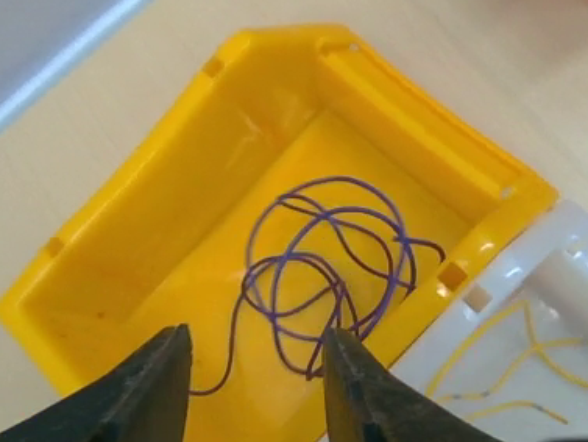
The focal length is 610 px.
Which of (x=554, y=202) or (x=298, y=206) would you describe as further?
(x=298, y=206)

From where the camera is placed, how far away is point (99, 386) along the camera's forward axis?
0.10m

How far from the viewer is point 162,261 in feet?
0.91

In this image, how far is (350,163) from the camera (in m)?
0.28

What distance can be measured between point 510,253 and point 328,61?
0.11 meters

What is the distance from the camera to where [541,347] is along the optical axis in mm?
244

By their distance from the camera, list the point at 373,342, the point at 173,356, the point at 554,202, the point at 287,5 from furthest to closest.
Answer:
the point at 287,5 > the point at 554,202 > the point at 373,342 > the point at 173,356

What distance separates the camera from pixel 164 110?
0.32 m

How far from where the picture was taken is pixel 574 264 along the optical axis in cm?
21.4

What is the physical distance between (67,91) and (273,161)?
129mm

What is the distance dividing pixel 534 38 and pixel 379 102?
0.09 meters

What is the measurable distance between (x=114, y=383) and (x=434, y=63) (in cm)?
23.1

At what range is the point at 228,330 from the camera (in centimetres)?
27.6

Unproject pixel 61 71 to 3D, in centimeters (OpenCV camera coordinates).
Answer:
(-12.8, -8.2, 33.8)

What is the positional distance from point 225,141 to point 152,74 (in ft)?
0.32

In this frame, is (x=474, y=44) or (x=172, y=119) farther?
(x=474, y=44)

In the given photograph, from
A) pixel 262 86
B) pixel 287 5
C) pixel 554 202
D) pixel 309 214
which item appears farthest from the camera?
pixel 287 5

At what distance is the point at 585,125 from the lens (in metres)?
0.27

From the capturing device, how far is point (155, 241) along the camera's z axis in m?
0.26

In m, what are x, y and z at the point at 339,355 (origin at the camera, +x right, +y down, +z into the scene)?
(0.009, 0.026, 0.118)

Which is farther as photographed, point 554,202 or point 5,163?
point 5,163

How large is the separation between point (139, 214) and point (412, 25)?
15.6 cm

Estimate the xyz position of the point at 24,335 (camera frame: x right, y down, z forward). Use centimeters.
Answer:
(-9.9, 4.2, 21.8)
